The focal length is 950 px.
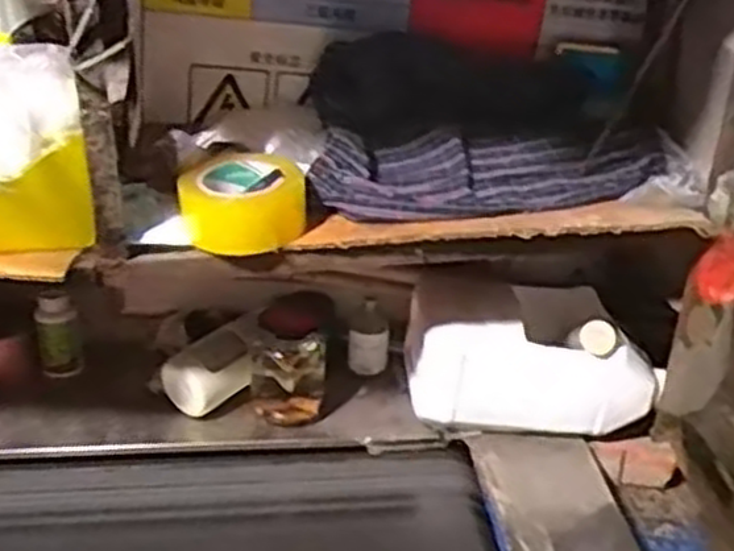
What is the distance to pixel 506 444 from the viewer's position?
3.510ft

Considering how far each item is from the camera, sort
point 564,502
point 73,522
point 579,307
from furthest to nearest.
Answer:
point 579,307, point 564,502, point 73,522

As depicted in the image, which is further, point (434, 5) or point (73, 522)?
point (434, 5)

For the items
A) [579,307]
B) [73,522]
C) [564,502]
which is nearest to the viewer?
[73,522]

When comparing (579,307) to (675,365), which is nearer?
(675,365)

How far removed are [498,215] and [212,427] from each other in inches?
15.73

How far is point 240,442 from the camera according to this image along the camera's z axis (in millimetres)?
1051

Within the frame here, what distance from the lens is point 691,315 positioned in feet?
3.343

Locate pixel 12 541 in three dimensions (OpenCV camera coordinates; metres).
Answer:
(-0.350, 0.262, 0.935)

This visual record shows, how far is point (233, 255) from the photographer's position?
0.903m

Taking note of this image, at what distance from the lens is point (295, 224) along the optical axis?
0.912 meters

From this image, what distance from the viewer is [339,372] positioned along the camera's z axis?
3.994 ft

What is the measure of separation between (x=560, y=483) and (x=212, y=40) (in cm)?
62.0

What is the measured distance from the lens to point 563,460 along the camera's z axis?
108.3 centimetres

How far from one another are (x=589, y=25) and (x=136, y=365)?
66.2cm

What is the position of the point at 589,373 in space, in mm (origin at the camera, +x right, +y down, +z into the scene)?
(245, 108, 1051)

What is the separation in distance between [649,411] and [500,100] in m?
0.394

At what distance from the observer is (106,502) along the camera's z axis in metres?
0.976

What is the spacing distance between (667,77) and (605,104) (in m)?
0.124

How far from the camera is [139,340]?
45.81 inches

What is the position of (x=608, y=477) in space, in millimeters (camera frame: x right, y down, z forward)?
(272, 229, 1081)

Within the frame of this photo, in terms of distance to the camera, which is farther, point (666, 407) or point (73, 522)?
point (666, 407)

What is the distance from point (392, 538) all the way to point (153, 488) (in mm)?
255
